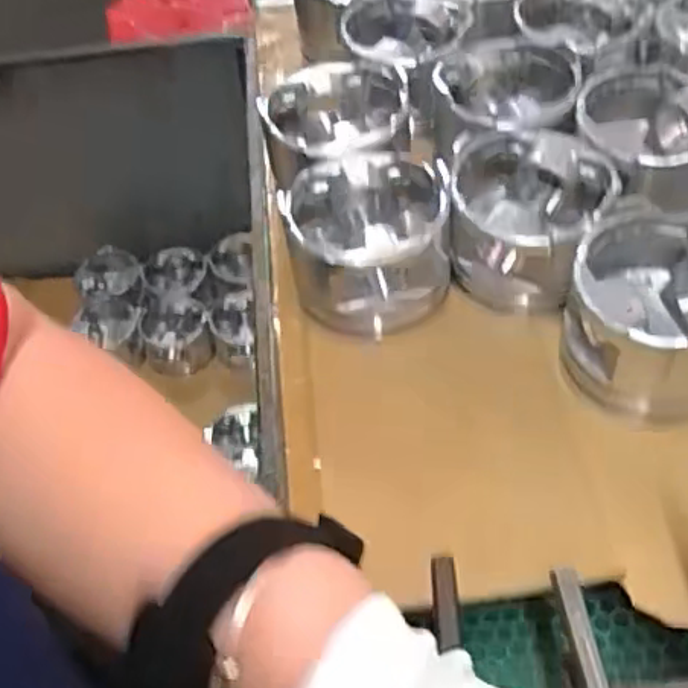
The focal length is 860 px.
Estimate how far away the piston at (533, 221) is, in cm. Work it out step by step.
Endpoints: (531, 129), (531, 313)
Physical span ≈ 11.4 cm
Span in the image = 313 − 129 = 184 px
Depth = focal length × physical span / span in the image = 860 × 11.4 / 184 = 53.3 cm
